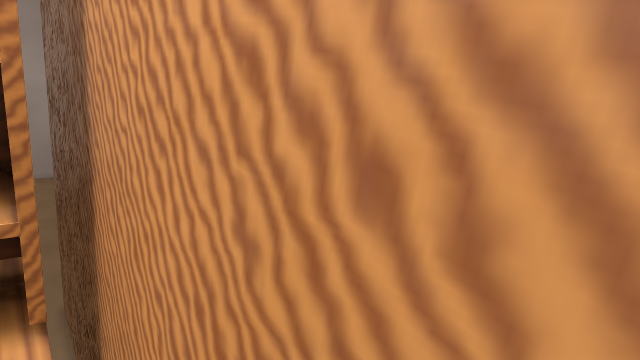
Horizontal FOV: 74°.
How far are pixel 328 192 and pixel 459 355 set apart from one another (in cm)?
9.6

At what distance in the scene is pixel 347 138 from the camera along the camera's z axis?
0.201 m

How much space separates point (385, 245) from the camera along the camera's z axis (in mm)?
187

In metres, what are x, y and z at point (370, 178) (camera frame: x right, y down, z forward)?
(0.023, -0.001, 0.191)

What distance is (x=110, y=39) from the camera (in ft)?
1.983

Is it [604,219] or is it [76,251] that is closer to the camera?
[604,219]

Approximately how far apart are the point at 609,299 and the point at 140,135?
507mm

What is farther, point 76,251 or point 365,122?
point 76,251

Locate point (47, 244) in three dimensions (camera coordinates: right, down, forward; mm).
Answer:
(-1513, 358, 2343)

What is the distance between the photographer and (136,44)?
0.493 m

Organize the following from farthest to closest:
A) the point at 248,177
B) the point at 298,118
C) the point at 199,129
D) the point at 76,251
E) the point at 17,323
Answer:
the point at 76,251
the point at 17,323
the point at 199,129
the point at 248,177
the point at 298,118

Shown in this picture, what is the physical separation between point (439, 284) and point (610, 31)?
3.96 inches

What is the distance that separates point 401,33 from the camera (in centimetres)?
16.9

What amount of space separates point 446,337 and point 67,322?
6.687ft

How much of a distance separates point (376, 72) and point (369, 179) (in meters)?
0.047

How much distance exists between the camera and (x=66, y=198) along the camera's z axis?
4.381 feet

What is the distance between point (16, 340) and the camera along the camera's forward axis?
0.874 m

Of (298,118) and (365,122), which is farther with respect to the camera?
(298,118)

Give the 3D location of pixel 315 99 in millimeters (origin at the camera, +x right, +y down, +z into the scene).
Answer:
(-2, -42, 219)

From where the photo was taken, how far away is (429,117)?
0.161 m

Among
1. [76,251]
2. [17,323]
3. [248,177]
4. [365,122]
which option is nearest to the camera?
[365,122]

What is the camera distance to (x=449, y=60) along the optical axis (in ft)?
0.497

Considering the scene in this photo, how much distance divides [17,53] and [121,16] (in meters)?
0.288
